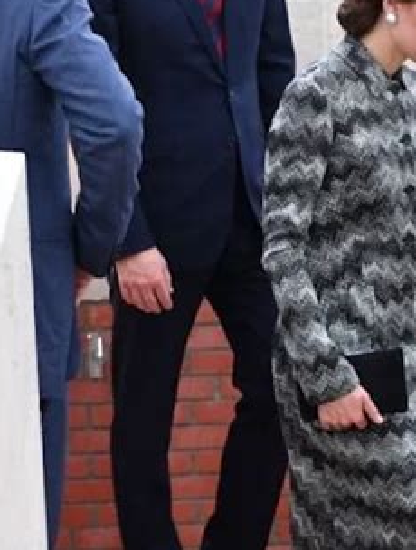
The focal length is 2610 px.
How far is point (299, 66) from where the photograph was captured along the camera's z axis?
6.05 m

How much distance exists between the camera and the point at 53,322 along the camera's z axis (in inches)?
169

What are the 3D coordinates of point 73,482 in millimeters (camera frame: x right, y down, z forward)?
(-314, 482, 6074)

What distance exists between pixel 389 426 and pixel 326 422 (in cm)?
12

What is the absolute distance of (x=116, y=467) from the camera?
543 centimetres

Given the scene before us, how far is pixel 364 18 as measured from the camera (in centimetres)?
458

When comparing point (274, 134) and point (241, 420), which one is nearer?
point (274, 134)

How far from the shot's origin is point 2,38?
411cm

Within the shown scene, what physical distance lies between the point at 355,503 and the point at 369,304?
0.36 m

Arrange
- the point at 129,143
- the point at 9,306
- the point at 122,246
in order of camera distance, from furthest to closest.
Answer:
the point at 122,246, the point at 129,143, the point at 9,306

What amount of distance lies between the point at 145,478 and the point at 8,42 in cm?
152

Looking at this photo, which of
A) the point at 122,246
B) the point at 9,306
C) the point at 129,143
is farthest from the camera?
the point at 122,246

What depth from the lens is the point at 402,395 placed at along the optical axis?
452 centimetres

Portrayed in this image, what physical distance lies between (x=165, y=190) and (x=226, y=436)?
72 centimetres

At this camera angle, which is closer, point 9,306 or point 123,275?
point 9,306

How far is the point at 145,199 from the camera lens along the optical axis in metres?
5.28

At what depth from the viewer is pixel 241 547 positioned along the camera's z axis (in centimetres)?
556

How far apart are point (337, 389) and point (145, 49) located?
1.07 metres

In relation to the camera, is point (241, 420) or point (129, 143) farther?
point (241, 420)

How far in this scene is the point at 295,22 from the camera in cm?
599

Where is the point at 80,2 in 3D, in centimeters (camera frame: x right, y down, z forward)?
(-20, -43, 415)

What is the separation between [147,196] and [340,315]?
2.79ft

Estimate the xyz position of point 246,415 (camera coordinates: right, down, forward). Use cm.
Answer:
(8, 30, 550)
